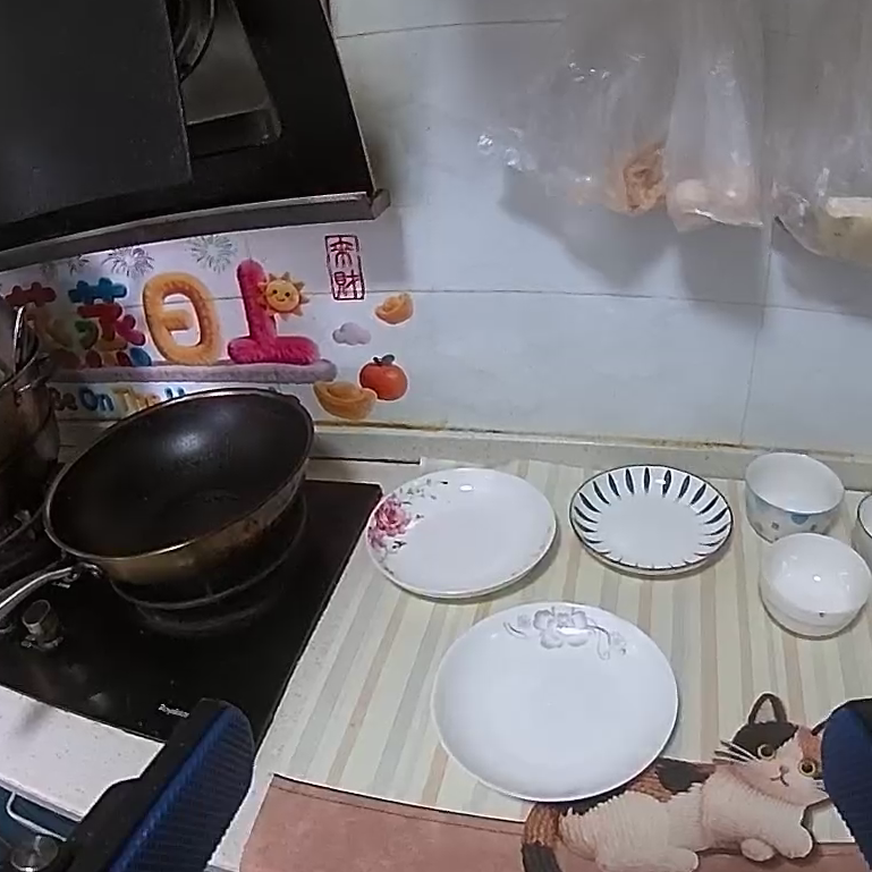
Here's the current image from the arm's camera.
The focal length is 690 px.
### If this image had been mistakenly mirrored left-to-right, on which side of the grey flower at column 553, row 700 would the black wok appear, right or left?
right

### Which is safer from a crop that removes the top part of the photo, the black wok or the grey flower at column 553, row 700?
the grey flower

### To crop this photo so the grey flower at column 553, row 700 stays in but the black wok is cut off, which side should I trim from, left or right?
left

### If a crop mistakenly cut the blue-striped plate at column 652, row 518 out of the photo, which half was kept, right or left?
left

